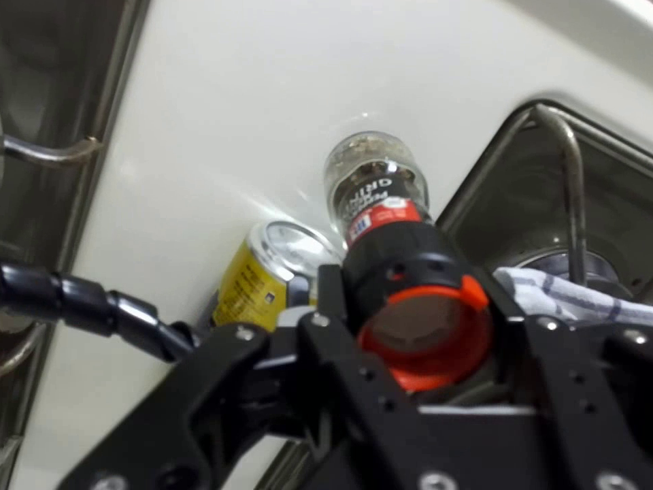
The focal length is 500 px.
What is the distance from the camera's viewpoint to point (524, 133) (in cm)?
26.3

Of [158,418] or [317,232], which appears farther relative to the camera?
[317,232]

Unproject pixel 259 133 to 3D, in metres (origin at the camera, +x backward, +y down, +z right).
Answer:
(-0.250, -0.056, -0.034)

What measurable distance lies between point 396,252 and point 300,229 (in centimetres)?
13.5

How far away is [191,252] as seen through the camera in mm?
282

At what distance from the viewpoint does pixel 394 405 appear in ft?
0.287

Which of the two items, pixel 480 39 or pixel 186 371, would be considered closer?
pixel 186 371

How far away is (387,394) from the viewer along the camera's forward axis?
0.295 feet

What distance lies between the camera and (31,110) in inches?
9.25

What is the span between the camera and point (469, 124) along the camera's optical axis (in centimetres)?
25.8

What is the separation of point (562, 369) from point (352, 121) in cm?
18.0

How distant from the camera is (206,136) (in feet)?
0.814

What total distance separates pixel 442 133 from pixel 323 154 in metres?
0.062

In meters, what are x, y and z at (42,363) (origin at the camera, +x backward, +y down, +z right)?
(-0.312, 0.076, -0.181)

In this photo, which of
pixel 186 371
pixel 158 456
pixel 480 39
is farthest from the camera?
pixel 480 39

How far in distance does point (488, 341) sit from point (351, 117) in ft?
0.475

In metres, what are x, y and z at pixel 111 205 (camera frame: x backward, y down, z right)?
(-0.263, -0.021, -0.115)

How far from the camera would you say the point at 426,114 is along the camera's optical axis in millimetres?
254

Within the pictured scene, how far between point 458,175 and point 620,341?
0.540ft

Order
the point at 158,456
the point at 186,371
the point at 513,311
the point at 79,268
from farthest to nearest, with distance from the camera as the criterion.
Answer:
the point at 79,268
the point at 513,311
the point at 186,371
the point at 158,456

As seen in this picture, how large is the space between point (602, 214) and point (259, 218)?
7.75 inches

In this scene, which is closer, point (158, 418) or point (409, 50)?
point (158, 418)

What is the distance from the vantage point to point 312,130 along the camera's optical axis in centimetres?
25.2
